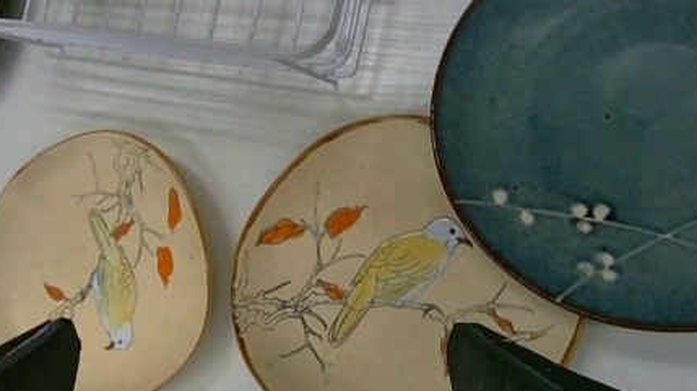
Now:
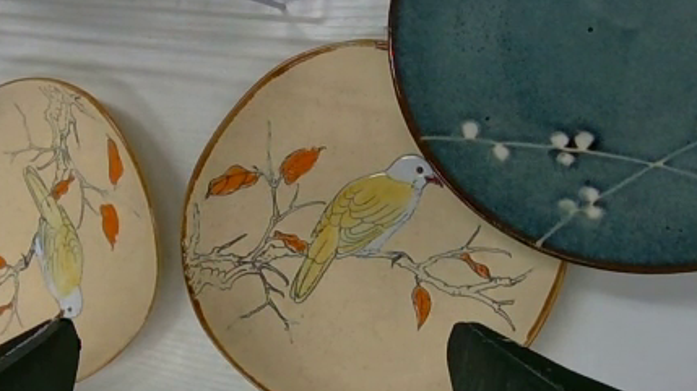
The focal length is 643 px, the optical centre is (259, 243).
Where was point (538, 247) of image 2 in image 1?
[558, 302]
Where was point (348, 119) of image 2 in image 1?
[389, 182]
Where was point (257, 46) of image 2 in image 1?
[310, 115]
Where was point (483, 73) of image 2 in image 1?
[512, 149]
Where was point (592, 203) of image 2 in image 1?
[607, 267]
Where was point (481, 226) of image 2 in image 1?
[507, 283]
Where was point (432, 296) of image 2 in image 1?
hidden
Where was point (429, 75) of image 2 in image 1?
[465, 147]
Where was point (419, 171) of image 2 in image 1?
[452, 232]
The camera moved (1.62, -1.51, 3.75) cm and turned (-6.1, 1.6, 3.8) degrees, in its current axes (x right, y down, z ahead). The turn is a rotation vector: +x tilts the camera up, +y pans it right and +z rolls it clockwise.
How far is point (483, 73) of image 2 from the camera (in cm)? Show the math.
Same point in image 1: (512, 149)
Lens distortion: small
With the camera's turn undone = (512, 149) rotated by (6.1, -1.6, -3.8) degrees = (488, 63)
Shift in y = 63 - 73 = -10 px
Pixels from centre = 63 - 243 = -180 px
Depth = (focal length · move down - pixels from centre · move ahead) / shift = (643 · (-1.51) - (-180) · 3.75) / (-10) = (-970.93 - (-675)) / (-10) = -295.93 / (-10) = 29.6 cm
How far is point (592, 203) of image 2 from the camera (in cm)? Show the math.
Same point in image 1: (607, 267)
Lens distortion: small
With the camera's turn undone = (607, 267) rotated by (6.1, -1.6, -3.8) degrees = (584, 176)
Shift in y = 176 - 203 = -27 px
Pixels from centre = 176 - 243 = -67 px
Depth = (focal length · move down - pixels from centre · move ahead) / shift = (643 · (-1.51) - (-67) · 3.75) / (-27) = (-970.93 - (-251.25)) / (-27) = -719.68 / (-27) = 26.7 cm
